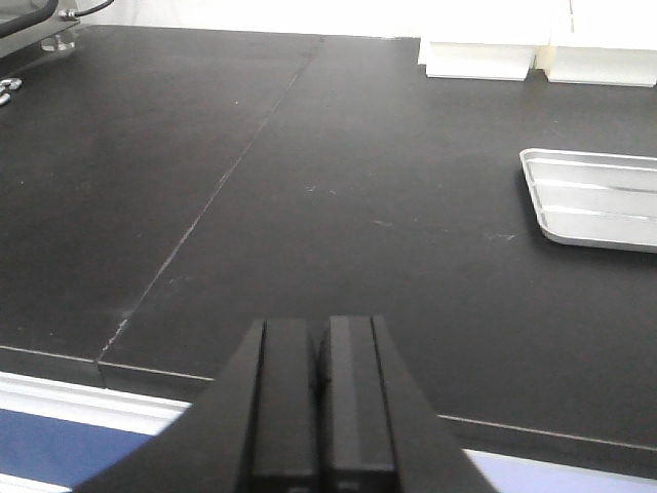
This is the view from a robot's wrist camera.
[request] distance camera the spot at pixel (x=537, y=459)
A: 51.4 centimeters
B: 26.9 centimeters
C: 98.0 centimeters
[reply] B
[request] How much extra depth does the tray at pixel (x=595, y=200) have over the spot at pixel (x=335, y=456)?
A: 35.2 centimeters
B: 49.7 centimeters
[reply] A
[request] What distance separates the spot at pixel (x=136, y=143) from the camera?
A: 98.8 centimeters
B: 54.0 centimeters
[reply] B
[request] What's the distance to the spot at pixel (x=210, y=343) from the camera position?
A: 56.0 centimeters
B: 101.0 centimeters
C: 31.0 centimeters
[reply] C
[request] Guess how far the spot at pixel (x=469, y=55) is from the lens.
A: 37.8 centimeters
B: 66.6 centimeters
[reply] B
[request] the depth at the spot at pixel (x=595, y=185)?
A: 240.5 centimeters
B: 78.3 centimeters
C: 44.7 centimeters
D: 137.2 centimeters
[reply] C
[request] Roughly how far is the spot at pixel (x=210, y=343) from the tray at pixel (x=595, y=200) in the actual scene?
A: 3.6 centimeters
B: 7.6 centimeters
C: 15.9 centimeters
D: 33.2 centimeters
[reply] D
